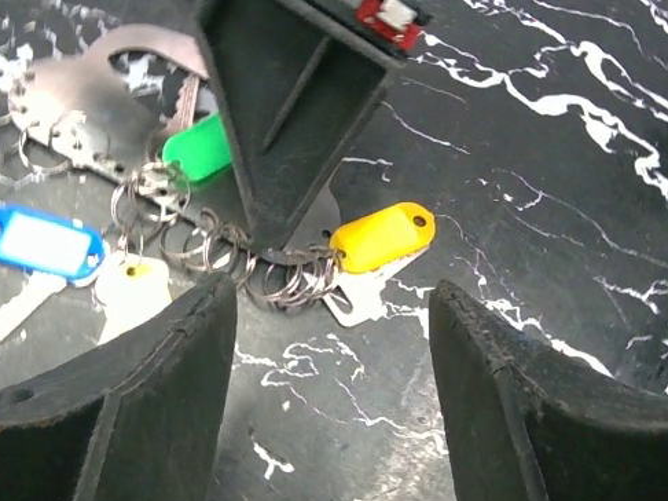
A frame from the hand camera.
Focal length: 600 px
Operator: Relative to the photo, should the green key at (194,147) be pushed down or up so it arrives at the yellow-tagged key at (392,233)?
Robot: Down
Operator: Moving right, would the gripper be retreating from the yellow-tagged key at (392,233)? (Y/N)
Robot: N
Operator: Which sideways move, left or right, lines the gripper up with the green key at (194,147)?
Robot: Left
